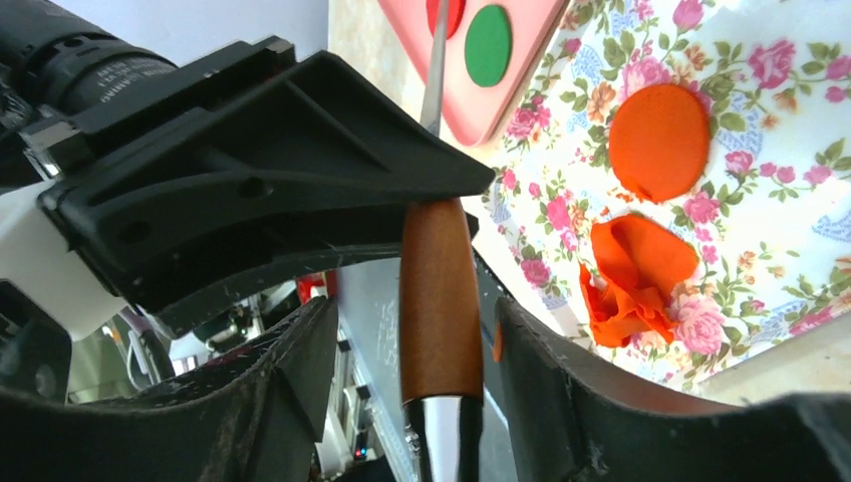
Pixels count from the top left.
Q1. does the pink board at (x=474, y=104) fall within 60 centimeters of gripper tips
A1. yep

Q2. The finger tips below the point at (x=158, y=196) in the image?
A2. yep

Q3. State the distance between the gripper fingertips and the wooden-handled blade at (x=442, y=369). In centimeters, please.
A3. 3.8

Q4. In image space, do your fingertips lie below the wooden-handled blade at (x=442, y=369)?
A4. nope

